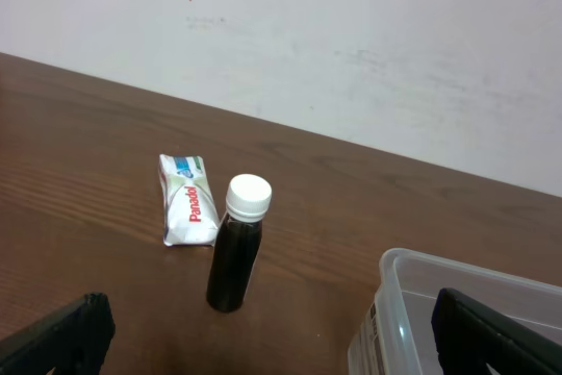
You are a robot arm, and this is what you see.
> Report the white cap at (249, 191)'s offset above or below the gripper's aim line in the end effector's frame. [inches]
down: 1.1
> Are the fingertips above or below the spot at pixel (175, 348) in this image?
above
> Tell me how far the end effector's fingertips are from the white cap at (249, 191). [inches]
5.2
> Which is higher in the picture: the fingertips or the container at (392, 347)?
the fingertips
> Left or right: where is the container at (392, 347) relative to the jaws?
right
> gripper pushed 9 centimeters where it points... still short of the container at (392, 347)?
nope
